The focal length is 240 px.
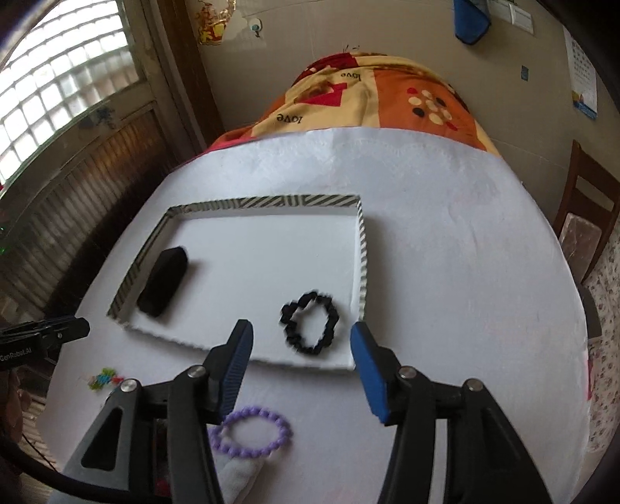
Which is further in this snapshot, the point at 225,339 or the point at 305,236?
the point at 305,236

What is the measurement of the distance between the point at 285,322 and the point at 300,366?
0.058 m

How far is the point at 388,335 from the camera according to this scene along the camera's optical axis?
22.2 cm

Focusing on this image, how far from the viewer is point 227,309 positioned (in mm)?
270

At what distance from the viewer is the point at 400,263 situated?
0.272m

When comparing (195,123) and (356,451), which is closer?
(356,451)

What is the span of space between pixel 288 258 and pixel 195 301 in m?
0.133

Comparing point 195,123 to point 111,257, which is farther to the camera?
point 195,123

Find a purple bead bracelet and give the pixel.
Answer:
(252, 430)

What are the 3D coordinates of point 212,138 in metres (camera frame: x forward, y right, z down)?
(0.729, -0.314, -0.456)

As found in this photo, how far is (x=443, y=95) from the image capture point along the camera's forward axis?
38.9 cm

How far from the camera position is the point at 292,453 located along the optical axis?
165 millimetres

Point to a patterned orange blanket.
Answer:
(372, 101)

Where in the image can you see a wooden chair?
[589, 217]

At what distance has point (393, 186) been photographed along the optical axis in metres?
0.334

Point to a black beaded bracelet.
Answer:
(310, 324)

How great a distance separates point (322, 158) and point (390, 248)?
0.195 meters

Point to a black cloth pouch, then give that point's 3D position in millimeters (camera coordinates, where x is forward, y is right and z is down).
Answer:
(163,281), at (277, -180, 22)

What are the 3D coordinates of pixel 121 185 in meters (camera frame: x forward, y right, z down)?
(0.474, -0.474, -0.211)

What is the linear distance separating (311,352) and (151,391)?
6.68 inches

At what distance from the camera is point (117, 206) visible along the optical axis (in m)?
0.477

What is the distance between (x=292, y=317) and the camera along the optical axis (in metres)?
0.250
